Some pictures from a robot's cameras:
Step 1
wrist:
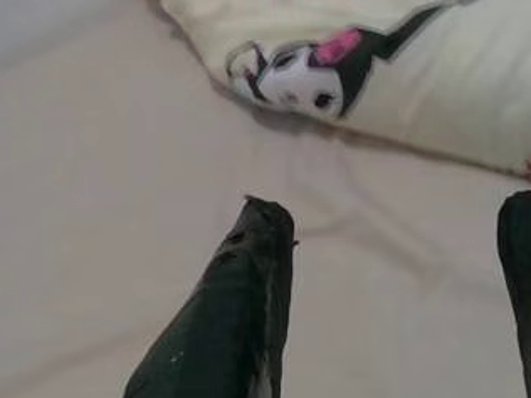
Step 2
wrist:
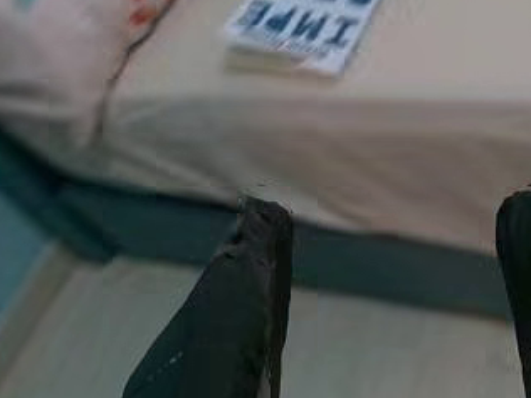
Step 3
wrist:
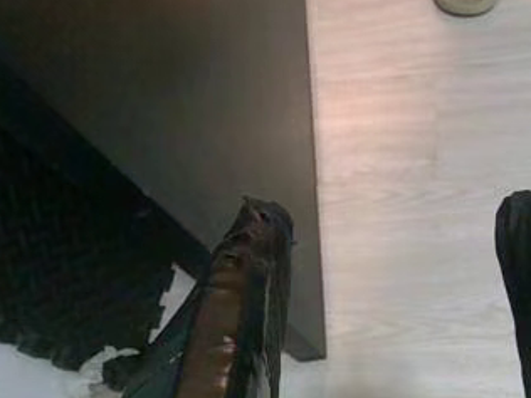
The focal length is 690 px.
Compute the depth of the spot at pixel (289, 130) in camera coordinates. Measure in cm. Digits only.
82.4
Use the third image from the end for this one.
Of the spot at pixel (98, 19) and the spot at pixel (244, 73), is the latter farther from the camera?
No.
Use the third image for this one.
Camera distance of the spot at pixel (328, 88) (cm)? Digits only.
96.7
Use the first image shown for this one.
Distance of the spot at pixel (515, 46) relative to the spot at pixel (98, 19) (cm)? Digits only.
56.6
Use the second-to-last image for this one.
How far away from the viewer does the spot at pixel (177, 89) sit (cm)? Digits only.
74.5
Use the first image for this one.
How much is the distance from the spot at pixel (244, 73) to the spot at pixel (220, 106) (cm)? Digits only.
6.4
